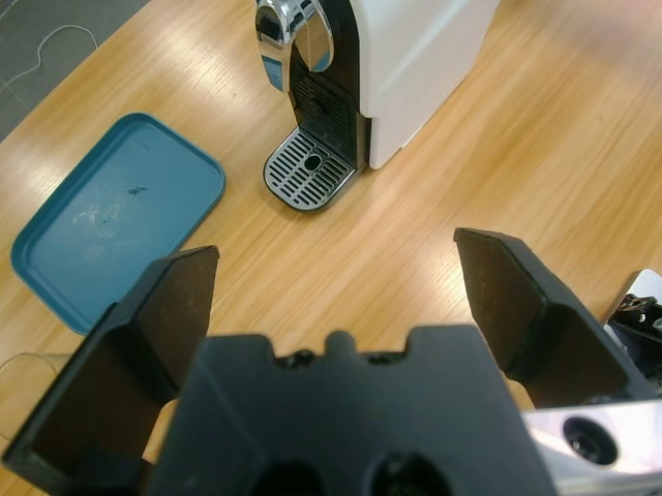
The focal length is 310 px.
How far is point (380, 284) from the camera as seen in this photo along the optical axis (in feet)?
1.057

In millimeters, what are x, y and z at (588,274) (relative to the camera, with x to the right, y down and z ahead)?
(255, 7, 311)

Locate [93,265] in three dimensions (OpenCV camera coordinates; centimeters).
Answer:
(-27.6, -0.3, 34.5)

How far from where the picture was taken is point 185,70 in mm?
391

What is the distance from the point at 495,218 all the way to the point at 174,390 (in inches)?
13.21

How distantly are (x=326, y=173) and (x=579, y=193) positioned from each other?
0.273m

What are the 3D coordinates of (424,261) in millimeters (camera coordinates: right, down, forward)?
(92, -6, 324)

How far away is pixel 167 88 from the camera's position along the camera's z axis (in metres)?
0.388

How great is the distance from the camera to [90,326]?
13.06 inches

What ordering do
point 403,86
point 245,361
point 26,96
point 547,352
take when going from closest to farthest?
point 245,361
point 547,352
point 403,86
point 26,96

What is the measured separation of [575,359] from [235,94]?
0.429 metres

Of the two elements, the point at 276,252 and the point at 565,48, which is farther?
the point at 565,48

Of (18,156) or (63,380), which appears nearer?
(63,380)

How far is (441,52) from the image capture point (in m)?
0.254

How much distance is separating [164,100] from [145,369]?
1.382 feet

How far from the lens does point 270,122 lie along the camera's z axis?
1.209 feet

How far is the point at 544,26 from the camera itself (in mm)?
371

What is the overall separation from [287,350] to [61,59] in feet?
6.365

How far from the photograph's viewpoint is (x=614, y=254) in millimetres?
313

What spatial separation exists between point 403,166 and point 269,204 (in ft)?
0.518

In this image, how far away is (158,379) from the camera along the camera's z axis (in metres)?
0.082

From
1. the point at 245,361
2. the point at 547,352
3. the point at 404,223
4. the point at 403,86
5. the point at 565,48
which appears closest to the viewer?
the point at 245,361

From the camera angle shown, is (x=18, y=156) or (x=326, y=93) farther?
(x=18, y=156)
